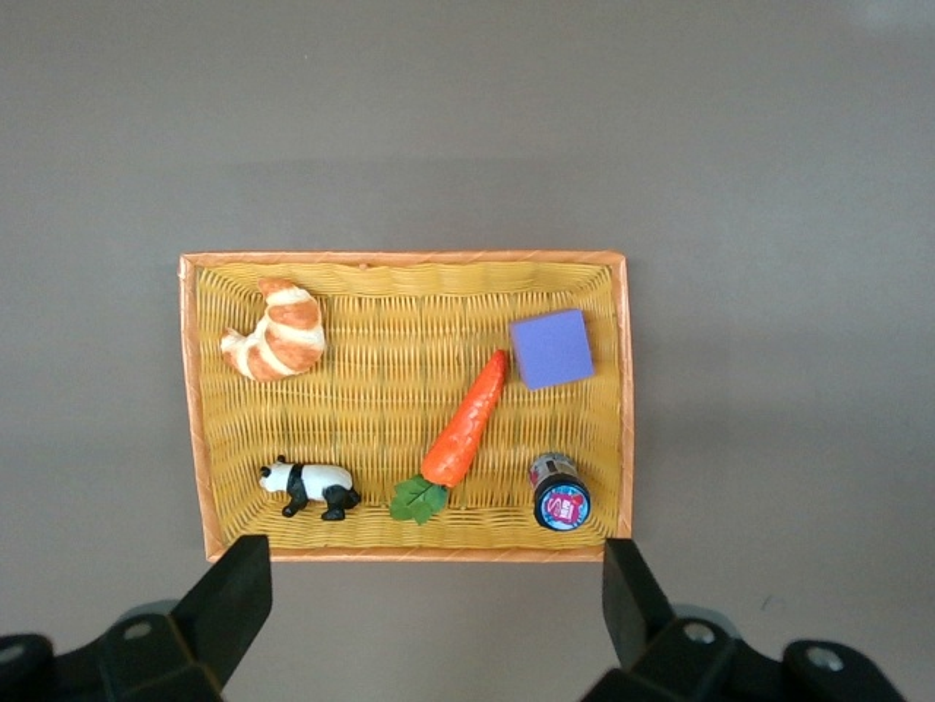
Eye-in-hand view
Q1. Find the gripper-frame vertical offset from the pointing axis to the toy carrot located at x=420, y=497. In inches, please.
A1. down: 4.1 in

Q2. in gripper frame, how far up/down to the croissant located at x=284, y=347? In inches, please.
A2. up: 1.6 in

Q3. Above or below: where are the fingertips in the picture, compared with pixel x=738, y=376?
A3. below

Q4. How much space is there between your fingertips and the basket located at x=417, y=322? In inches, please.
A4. approximately 16.1 in

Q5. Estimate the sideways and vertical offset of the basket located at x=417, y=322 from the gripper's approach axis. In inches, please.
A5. left: 1.8 in, up: 2.4 in

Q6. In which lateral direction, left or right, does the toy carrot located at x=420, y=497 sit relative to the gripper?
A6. left

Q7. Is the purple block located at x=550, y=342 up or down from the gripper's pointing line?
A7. up

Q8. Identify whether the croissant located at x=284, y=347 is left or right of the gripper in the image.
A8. left

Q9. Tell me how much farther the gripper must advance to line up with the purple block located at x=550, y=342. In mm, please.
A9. approximately 338 mm

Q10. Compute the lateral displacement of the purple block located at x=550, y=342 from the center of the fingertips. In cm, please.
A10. right: 7.8 cm

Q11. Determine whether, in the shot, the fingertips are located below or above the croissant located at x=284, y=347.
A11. below

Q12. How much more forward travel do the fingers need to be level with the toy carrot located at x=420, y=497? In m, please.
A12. approximately 0.367 m

